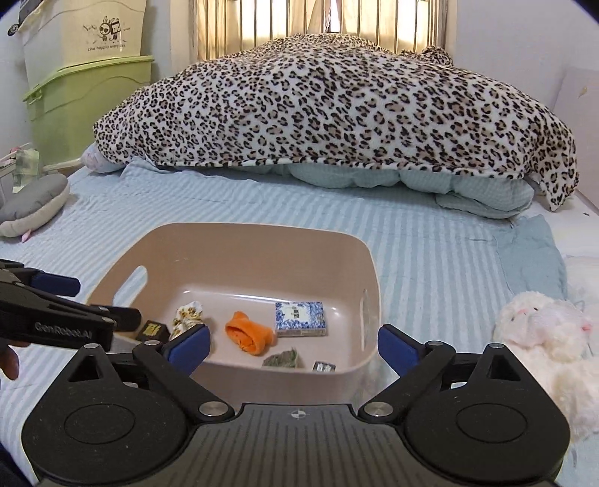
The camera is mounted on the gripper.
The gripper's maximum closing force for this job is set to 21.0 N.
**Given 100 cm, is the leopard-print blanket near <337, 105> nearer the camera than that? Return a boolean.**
True

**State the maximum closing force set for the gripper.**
21.0 N

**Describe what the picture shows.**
A black gripper with blue pads is in front of a beige plastic basket holding a few small items on a bed with light blue striped bedding, with a leopard-print blanket piled behind it.

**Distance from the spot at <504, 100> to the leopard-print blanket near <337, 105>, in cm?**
Approx. 40.5 cm.

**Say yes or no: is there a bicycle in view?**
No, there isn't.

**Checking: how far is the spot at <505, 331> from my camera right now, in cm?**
Approx. 27.5 cm.

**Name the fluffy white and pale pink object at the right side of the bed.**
It looks like a fluffy stuffed toy.

